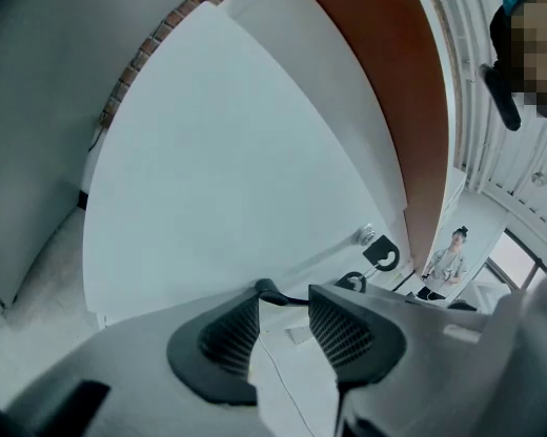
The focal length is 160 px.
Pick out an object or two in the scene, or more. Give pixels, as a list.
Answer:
- key [366,235]

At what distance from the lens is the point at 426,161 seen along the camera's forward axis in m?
0.102

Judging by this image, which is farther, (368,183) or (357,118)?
(368,183)

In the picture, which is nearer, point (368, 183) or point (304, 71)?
point (304, 71)

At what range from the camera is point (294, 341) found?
2.362ft

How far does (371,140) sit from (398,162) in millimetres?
59

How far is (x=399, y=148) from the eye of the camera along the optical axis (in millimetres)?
125

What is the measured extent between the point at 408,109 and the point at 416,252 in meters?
0.506

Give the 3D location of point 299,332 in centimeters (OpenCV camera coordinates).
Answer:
(12.9, 60.5, 73.5)

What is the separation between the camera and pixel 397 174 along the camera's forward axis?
0.158 meters

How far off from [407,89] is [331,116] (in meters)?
0.056

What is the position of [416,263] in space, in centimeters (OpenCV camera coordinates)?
(59.6, 19.8, 51.6)

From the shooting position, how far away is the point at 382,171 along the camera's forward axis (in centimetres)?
14.9

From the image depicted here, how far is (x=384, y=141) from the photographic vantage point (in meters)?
0.124

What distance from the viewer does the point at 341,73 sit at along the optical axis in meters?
0.079

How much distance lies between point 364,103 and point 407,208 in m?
0.215

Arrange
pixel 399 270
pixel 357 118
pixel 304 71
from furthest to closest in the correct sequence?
pixel 399 270
pixel 357 118
pixel 304 71

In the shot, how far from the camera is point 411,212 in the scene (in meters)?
0.218
